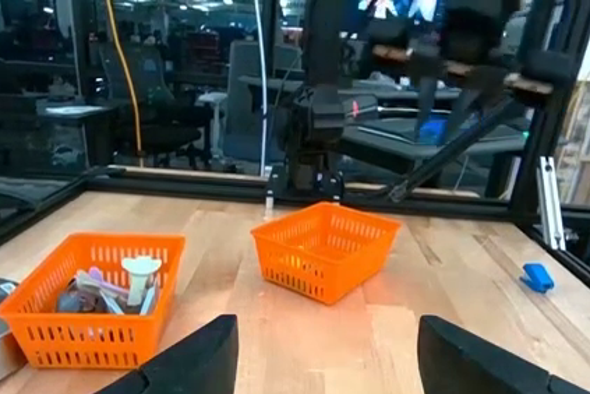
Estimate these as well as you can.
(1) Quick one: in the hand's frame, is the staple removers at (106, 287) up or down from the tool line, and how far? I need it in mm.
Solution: The gripper should go 105 millimeters down.
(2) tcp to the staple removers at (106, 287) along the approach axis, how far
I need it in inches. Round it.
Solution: Roughly 10 inches.
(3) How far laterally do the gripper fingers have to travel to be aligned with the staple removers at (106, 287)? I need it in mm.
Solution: About 168 millimeters left, I think.
